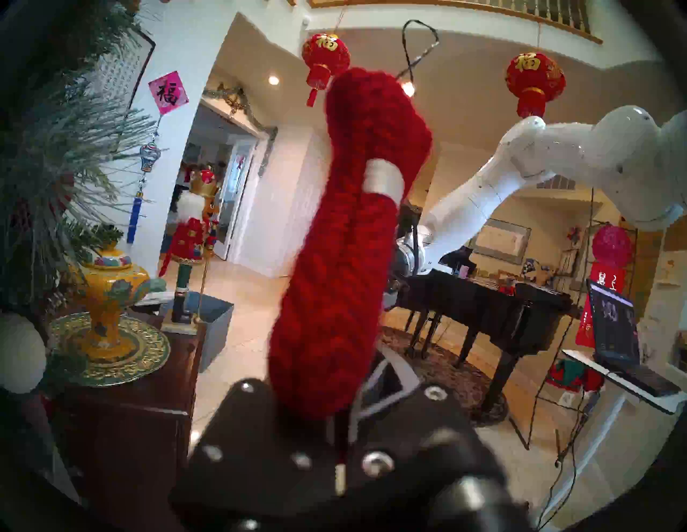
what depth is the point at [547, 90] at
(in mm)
Approximately 1320 millimeters
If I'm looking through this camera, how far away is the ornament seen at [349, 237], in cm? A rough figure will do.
Approximately 8 centimeters
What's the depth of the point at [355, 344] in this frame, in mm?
Approximately 72 millimeters
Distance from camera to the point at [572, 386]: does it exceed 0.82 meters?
Yes
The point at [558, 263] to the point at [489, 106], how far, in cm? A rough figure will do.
Approximately 225 centimeters
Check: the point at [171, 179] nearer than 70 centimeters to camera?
No
